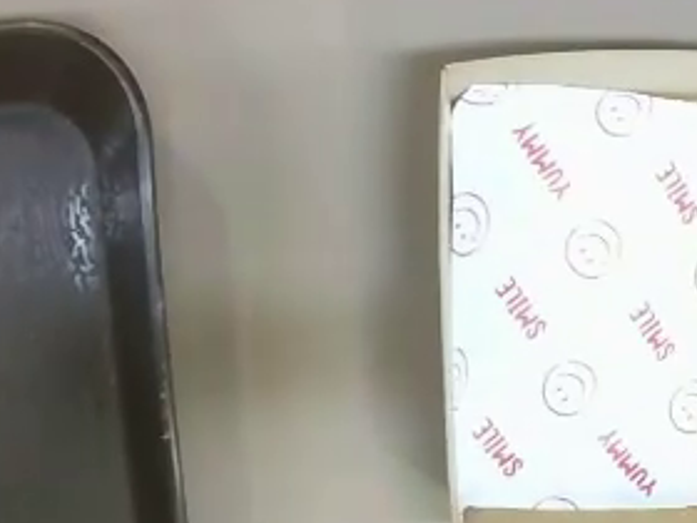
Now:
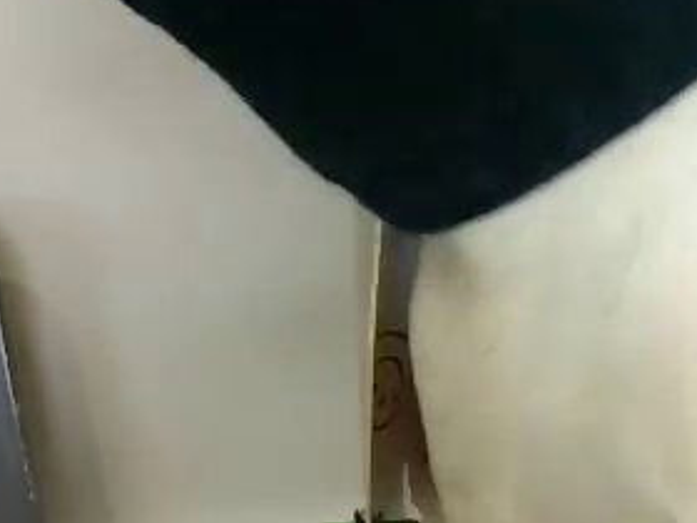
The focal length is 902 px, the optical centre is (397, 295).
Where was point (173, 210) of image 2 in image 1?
[390, 49]
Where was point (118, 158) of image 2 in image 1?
out of view
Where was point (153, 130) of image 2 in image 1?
out of view
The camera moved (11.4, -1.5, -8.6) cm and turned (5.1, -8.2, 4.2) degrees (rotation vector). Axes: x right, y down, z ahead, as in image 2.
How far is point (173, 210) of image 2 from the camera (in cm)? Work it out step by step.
Same point in image 1: (390, 49)
Lens distortion: small
With the camera's turn undone = (390, 49) rotated by (-5.1, 8.2, -4.2) degrees = (504, 128)
Parallax in x = 504 - 173 = 331 px
Pixels from centre = 504 - 397 = 107 px
Depth = (focal length * move right - pixels from centre * move ahead) / parallax = (902 * 11.4 - 107 * (-8.6)) / 331 = (10282.8 - (-920.2)) / 331 = 11203 / 331 = 33.8 cm
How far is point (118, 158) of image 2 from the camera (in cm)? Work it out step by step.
Same point in image 1: out of view, so can't triangulate
Depth by eye ~ 33.1 cm
